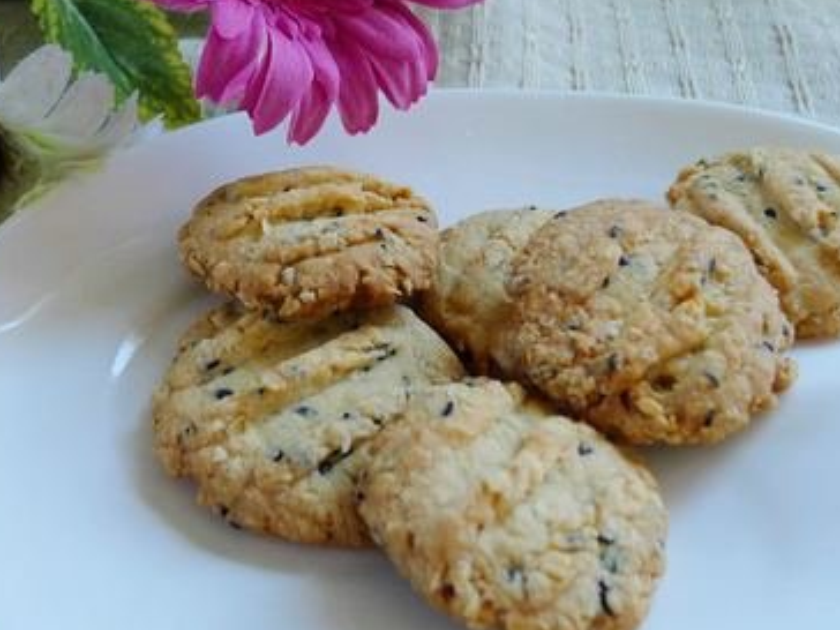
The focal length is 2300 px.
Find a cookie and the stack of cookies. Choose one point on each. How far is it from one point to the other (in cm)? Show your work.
Cookie: at (515, 518), depth ≈ 39.6 cm
Stack of cookies: at (527, 379), depth ≈ 42.8 cm
Gap across the image ≈ 2.2 cm
Depth gap = 42.8 - 39.6 = 3.2 cm
Total distance = √(gap across the image² + depth gap²) = √(2.2² + 3.2²) = 3.9 cm
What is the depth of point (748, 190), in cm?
47.1
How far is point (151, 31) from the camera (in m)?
0.491
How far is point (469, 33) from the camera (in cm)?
58.7
